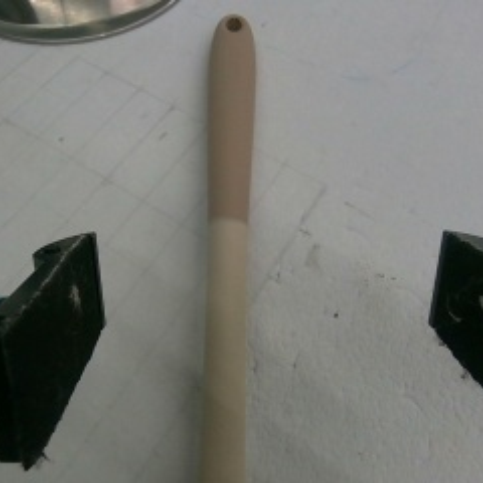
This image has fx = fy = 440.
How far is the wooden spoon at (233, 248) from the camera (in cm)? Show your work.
Real size ≈ 1.4 cm
Edges: (210, 248), (248, 249)
Apparent size = sqrt((248 - 210)^2 + (249 - 248)^2) = 38 px
Depth = focal length * real size / apparent size = 440 * 1.4 / 38 = 16.2 cm
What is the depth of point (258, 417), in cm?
14.2
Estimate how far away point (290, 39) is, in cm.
22.1
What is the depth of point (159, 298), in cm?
16.0
